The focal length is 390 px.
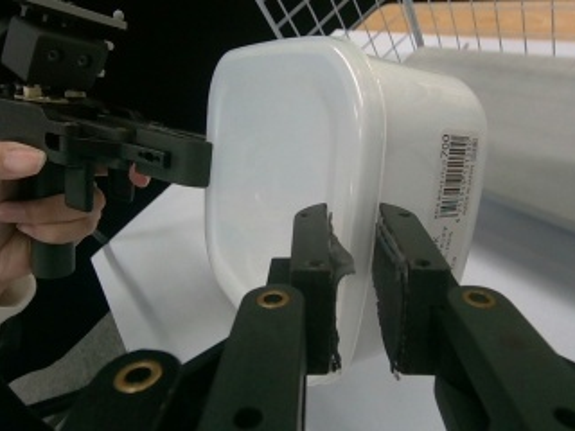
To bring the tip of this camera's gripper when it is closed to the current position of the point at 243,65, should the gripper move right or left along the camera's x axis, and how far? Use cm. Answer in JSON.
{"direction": "left", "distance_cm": 3.8}

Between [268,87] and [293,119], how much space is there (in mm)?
29

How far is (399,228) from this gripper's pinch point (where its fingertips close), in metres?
0.02

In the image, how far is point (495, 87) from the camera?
340mm

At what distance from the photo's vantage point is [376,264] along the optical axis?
0.10 m

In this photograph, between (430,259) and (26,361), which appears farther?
(26,361)

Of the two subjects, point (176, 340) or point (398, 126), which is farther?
point (176, 340)

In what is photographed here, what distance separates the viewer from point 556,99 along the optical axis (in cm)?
29.7

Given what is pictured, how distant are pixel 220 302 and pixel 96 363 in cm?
129.1

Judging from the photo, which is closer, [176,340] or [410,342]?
[410,342]

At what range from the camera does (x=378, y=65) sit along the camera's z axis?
11.8cm

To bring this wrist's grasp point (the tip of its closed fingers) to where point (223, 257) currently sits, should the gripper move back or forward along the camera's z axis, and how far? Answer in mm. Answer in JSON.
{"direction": "forward", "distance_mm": 92}

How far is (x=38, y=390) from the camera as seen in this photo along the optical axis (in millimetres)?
1483

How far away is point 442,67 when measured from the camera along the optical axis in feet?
1.30

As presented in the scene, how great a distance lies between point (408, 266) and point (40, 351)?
1703 millimetres

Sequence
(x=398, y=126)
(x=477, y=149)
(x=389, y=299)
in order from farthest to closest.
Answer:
(x=477, y=149)
(x=398, y=126)
(x=389, y=299)

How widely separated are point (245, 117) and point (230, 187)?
0.113ft

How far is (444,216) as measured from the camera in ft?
0.49

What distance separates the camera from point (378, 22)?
548 mm

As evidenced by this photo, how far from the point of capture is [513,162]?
11.20 inches

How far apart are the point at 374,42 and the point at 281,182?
1.436 ft

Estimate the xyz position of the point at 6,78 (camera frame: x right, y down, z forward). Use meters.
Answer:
(-0.153, -0.075, 0.225)

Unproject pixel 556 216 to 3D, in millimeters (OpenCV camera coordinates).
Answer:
(179, 1, 244)

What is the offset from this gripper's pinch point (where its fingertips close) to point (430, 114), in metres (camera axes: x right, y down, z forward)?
(0.030, -0.041, 0.017)

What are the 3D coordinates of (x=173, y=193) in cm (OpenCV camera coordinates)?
(-15.2, -3.0, 54.0)

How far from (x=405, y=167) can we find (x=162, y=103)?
3.398 ft

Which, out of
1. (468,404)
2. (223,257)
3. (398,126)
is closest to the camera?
(468,404)
